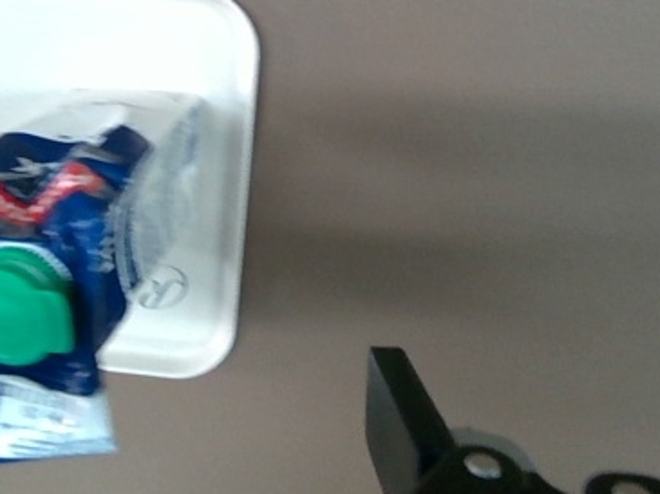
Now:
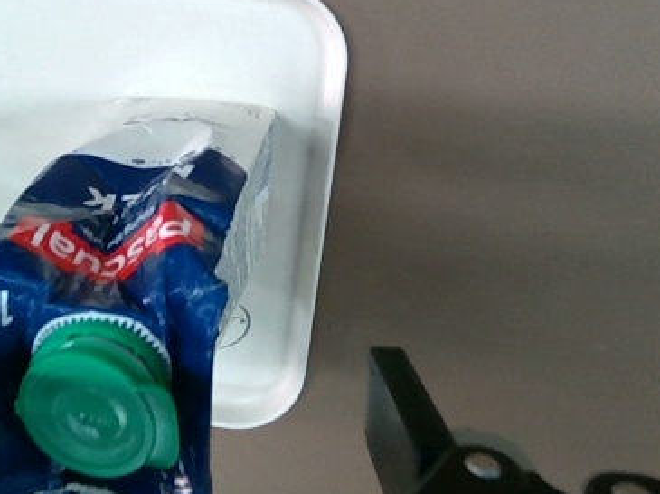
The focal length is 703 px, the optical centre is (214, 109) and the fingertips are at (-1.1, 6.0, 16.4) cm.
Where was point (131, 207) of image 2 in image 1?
[54, 172]
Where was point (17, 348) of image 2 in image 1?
out of view
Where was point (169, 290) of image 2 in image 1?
[64, 223]
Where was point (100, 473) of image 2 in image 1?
[14, 361]
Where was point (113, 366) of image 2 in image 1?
[22, 279]
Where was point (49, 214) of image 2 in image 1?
out of view
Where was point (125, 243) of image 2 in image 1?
[42, 196]
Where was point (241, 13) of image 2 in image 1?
[165, 13]
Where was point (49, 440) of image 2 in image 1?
out of view
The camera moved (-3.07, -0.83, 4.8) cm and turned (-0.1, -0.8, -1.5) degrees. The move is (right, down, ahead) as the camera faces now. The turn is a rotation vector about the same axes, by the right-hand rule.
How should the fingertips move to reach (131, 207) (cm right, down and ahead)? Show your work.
Same point in image 1: (54, 172)
Lens distortion: small
With the camera's turn undone = (54, 172) rotated by (0.1, 0.8, 1.5) degrees = (63, 167)
Parallax in x = 63 - 131 = -68 px
Pixels from centre = 63 - 214 = -151 px
Depth = (focal length · move right - pixels from centre · move ahead) / parallax = (703 · (-3.07) - (-151) · 4.8) / (-68) = (-2158.21 - (-724.8)) / (-68) = -1433.41 / (-68) = 21.1 cm
Right of the camera = (x - centre x) · depth / focal length = (131 - 214) · 21.1 / 703 = -2.5 cm
Down from the camera = (y - centre y) · depth / focal length = (207 - 109) · 21.1 / 703 = 2.9 cm
Offset = (right, down, depth) - fingertips = (-2.5, 2.9, 21.1) - (-1.1, 6.0, 16.4) = (-1.4, -3.1, 4.7) cm
Between the fingers? no
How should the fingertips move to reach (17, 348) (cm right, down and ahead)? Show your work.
Same point in image 1: out of view, so can't triangulate
Estimated depth ≈ 15.6 cm
Right of the camera = (x - centre x) · depth / focal length = (17 - 214) · 15.6 / 703 = -4.4 cm
Down from the camera = (y - centre y) · depth / focal length = (348 - 109) · 15.6 / 703 = 5.3 cm
Offset = (right, down, depth) - fingertips = (-4.4, 5.3, 15.6) - (-1.1, 6.0, 16.4) = (-3.3, -0.7, -0.8) cm
Between the fingers? maybe
